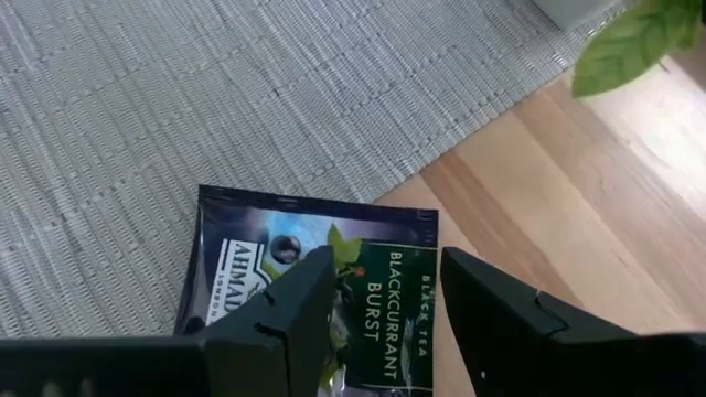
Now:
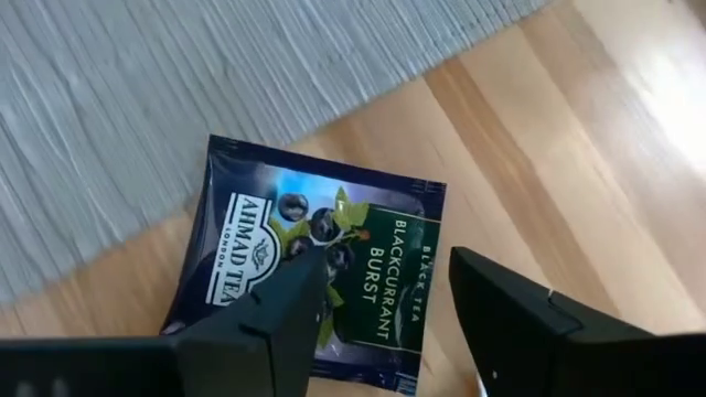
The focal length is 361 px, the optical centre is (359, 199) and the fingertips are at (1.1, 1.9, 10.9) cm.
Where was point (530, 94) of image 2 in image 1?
[531, 178]
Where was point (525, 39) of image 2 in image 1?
[521, 123]
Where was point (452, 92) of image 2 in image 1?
[452, 188]
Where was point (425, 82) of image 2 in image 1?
[422, 179]
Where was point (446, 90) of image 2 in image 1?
[445, 187]
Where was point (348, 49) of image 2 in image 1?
[340, 154]
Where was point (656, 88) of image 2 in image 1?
[669, 160]
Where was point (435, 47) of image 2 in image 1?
[429, 143]
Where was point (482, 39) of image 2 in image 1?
[477, 128]
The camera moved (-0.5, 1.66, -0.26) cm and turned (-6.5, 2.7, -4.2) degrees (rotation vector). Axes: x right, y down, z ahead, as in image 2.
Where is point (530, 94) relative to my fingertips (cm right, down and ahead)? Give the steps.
In image 1: (531, 178)
Lens distortion: small
Corrected for the turn = (531, 178) rotated by (6.5, -2.7, 4.2) degrees = (515, 149)
Shift in y = 149 - 94 = 55 px
Pixels from centre = 149 - 199 = -50 px
Depth = (focal length × move down - pixels from centre × move ahead) / shift = (361 × 1.66 - (-50) × (-0.26)) / 55 = (599.26 - 13) / 55 = 586.26 / 55 = 10.7 cm
Right of the camera = (x - centre x) × depth / focal length = (530 - 359) × 10.7 / 361 = 5.1 cm
Down from the camera = (y - centre y) × depth / focal length = (94 - 199) × 10.7 / 361 = -3.1 cm
From the fingertips = (right, down, depth) - fingertips = (5.1, -3.1, 10.7) - (1.1, 1.9, 10.9) = (4.0, -5.0, -0.2) cm
Would closing now pinch that exact spot? no
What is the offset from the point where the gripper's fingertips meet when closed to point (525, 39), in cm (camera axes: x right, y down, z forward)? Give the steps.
In image 1: (521, 123)
Lens distortion: small
Corrected for the turn = (521, 123) rotated by (6.5, -2.7, 4.2) degrees = (512, 93)
Shift in y = 93 - 39 = 54 px
Pixels from centre = 93 - 199 = -106 px
Depth = (focal length × move down - pixels from centre × move ahead) / shift = (361 × 1.66 - (-106) × (-0.26)) / 54 = (599.26 - 27.56) / 54 = 571.7 / 54 = 10.6 cm
Right of the camera = (x - centre x) × depth / focal length = (525 - 359) × 10.6 / 361 = 4.9 cm
Down from the camera = (y - centre y) × depth / focal length = (39 - 199) × 10.6 / 361 = -4.7 cm
From the fingertips = (right, down, depth) - fingertips = (4.9, -4.7, 10.6) - (1.1, 1.9, 10.9) = (3.8, -6.6, -0.3) cm
Would closing now pinch that exact spot? no
